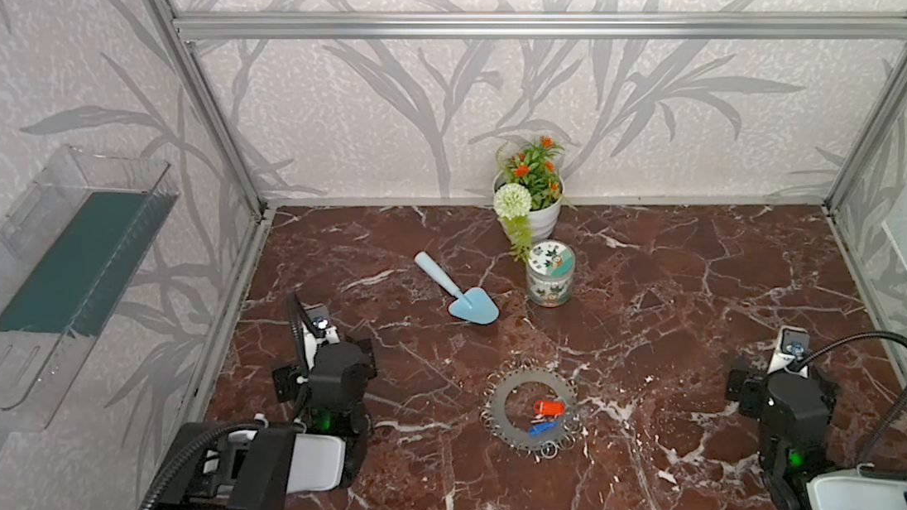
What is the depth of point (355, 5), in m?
0.97
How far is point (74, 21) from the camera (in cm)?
78.8
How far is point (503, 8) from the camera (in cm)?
97.3
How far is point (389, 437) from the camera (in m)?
0.93
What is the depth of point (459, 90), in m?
1.09
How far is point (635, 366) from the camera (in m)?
1.01
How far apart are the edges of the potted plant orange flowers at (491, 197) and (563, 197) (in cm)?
14.0
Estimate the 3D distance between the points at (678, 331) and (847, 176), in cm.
50.4
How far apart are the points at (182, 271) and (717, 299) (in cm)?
93.2
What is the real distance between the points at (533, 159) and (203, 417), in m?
0.68
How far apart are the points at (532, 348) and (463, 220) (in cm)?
33.0
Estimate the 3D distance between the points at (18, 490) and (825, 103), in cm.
133.0
